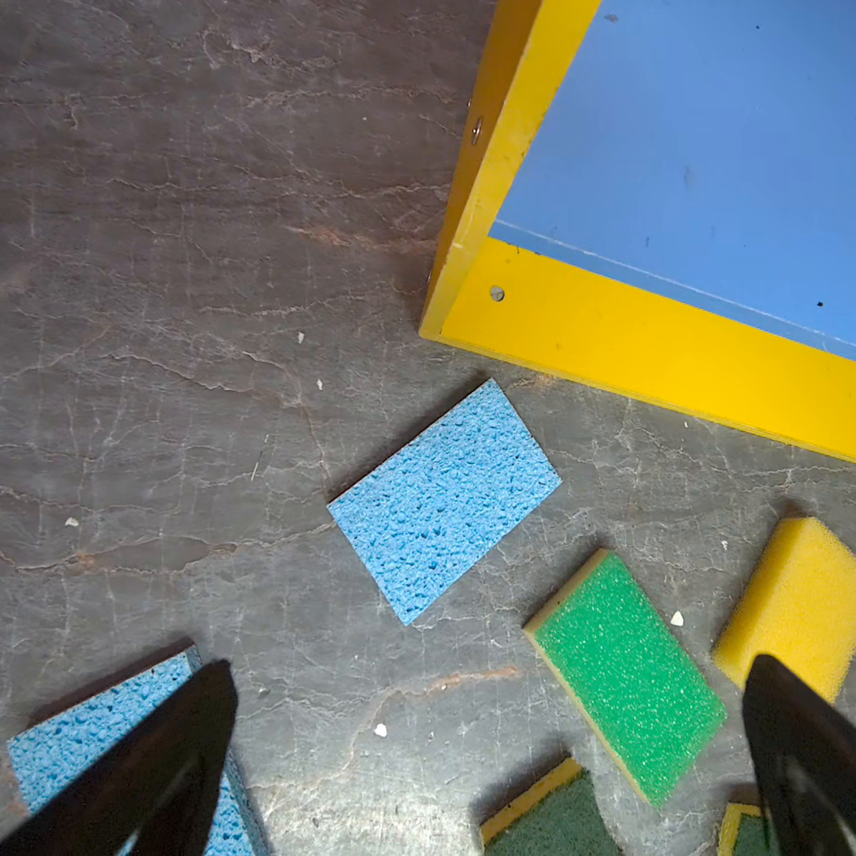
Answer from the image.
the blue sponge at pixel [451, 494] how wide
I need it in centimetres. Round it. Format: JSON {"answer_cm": 7}
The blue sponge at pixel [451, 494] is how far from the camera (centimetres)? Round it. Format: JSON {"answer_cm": 30}
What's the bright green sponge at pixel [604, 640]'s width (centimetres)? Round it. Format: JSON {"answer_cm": 7}
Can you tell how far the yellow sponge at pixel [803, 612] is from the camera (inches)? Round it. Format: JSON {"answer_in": 13}
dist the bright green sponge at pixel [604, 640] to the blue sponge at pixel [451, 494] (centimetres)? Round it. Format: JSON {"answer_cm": 12}
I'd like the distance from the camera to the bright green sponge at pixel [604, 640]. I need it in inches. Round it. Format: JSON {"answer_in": 12}
